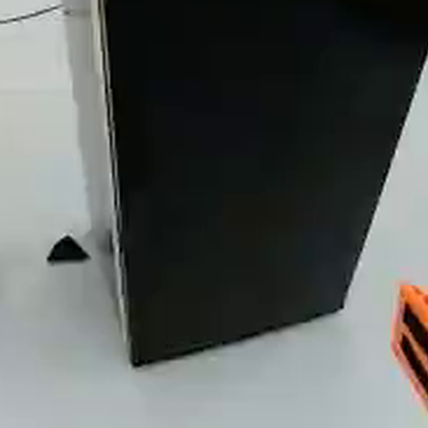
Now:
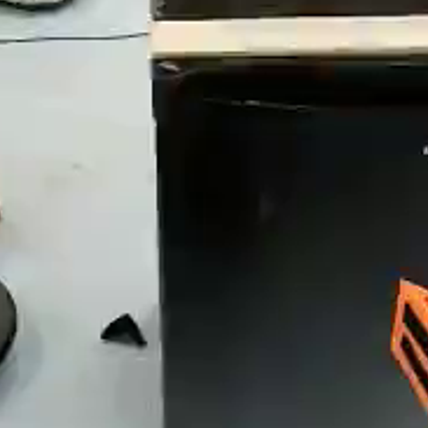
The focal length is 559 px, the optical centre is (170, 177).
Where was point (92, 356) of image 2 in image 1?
[42, 276]
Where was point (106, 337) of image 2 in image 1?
[51, 259]
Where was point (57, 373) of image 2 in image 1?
[15, 293]
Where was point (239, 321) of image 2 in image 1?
[172, 153]
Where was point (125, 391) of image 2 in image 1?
[78, 294]
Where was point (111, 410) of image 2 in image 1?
[70, 310]
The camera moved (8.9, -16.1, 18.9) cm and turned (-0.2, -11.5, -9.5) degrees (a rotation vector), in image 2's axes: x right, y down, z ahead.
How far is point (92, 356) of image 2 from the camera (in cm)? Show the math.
In image 1: (42, 276)
Lens distortion: small
Without the rotation = (42, 276) rotated by (0.2, 11.5, 9.5) degrees = (142, 259)
Shift in y = 259 − 356 = -97 px
Pixels from centre = 259 − 177 = 82 px
Depth = (focal length × move down − pixels from centre × move ahead) / shift = (559 × (-16.1) − 82 × 18.9) / (-97) = (-8999.9 − 1549.8) / (-97) = -10549.7 / (-97) = 108.8 cm
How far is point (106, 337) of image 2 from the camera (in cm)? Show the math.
In image 1: (51, 259)
Lens distortion: small
Without the rotation = (51, 259) rotated by (0.2, 11.5, 9.5) degrees = (153, 244)
Shift in y = 244 − 337 = -93 px
Pixels from centre = 244 − 177 = 67 px
Depth = (focal length × move down − pixels from centre × move ahead) / shift = (559 × (-16.1) − 67 × 18.9) / (-93) = (-8999.9 − 1266.3) / (-93) = -10266.2 / (-93) = 110.4 cm
